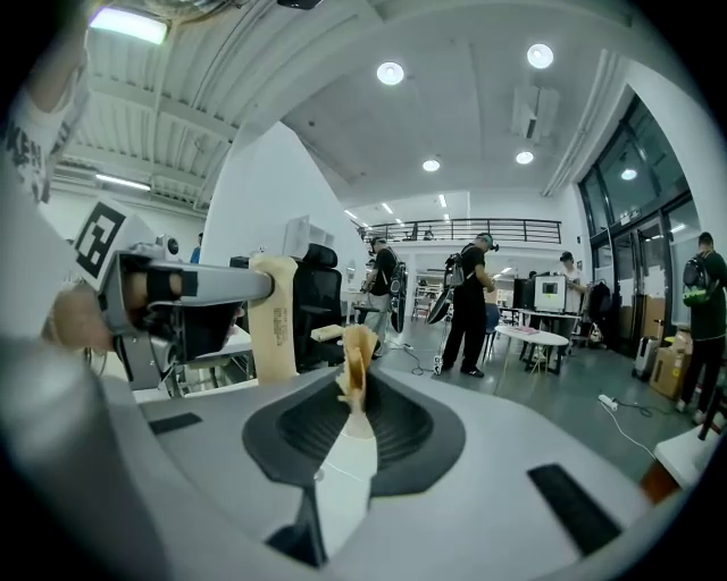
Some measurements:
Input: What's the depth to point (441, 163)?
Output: 4961 millimetres
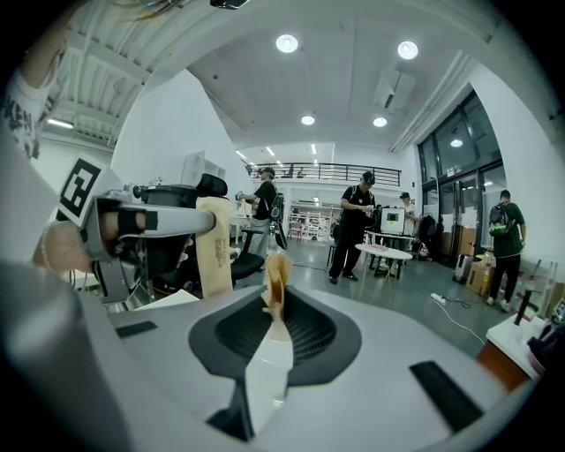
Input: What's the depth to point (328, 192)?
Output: 5847 millimetres
